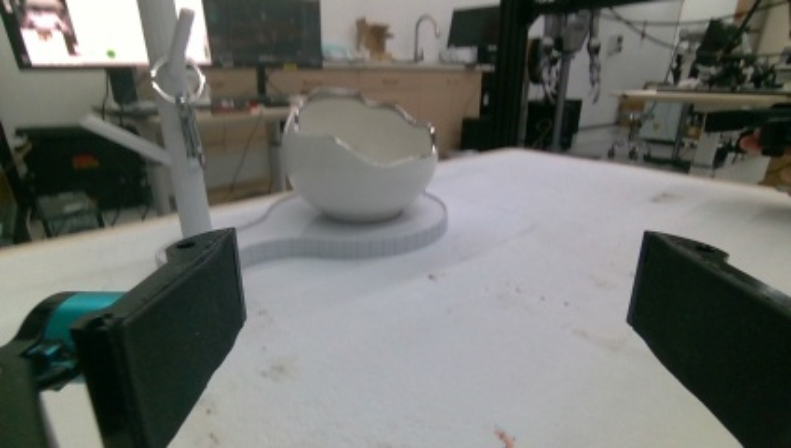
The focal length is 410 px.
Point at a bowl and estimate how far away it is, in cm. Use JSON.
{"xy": [336, 163], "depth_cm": 30.4}
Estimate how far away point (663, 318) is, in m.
0.085
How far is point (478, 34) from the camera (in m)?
3.258
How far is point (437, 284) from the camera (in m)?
0.278
